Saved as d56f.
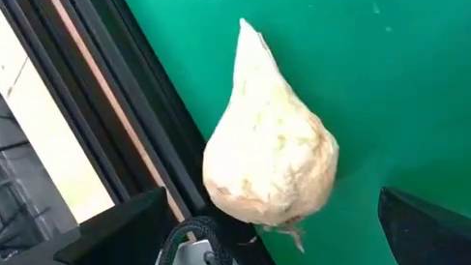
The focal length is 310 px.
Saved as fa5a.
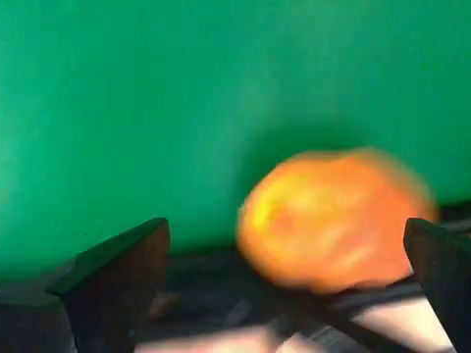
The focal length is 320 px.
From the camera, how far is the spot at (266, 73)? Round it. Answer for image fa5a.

6 inches.

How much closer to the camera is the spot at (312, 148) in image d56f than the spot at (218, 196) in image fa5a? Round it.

4 inches.

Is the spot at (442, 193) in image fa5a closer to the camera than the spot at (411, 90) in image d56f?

No.

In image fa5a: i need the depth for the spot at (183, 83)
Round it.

6 inches.

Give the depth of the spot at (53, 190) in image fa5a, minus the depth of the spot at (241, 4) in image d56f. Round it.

2 inches.

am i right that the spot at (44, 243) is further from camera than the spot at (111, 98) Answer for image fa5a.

Yes.

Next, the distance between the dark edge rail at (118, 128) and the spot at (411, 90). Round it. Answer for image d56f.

6 inches.

